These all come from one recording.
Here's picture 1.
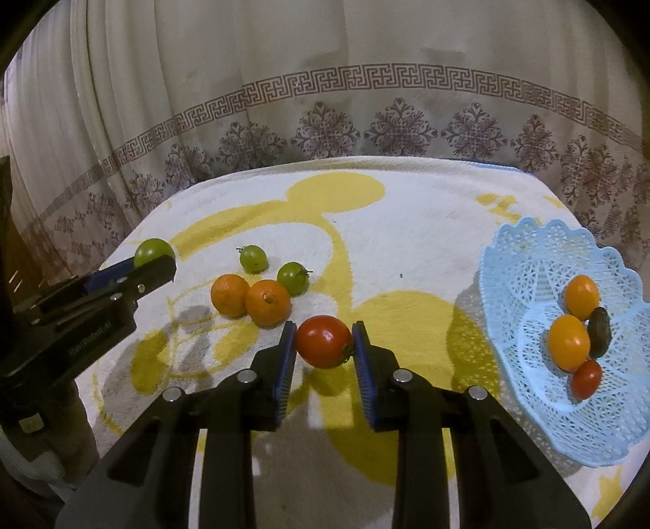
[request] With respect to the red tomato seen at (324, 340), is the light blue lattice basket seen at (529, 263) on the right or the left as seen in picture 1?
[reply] right
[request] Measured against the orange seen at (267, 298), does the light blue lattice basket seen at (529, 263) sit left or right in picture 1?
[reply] right
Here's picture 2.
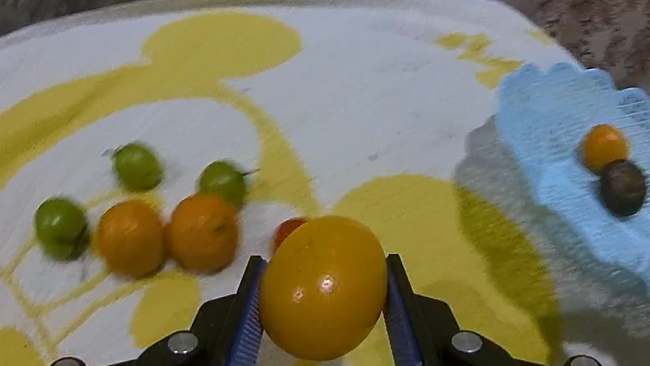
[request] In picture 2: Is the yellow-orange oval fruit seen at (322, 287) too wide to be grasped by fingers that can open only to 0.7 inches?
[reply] yes
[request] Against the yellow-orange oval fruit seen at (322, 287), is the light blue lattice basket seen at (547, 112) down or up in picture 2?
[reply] up
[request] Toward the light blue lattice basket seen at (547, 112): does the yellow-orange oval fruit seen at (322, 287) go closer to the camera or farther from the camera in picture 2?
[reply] farther
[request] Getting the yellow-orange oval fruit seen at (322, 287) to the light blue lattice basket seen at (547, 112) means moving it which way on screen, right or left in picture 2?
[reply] right
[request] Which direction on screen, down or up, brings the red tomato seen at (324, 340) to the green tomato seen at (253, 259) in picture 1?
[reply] up
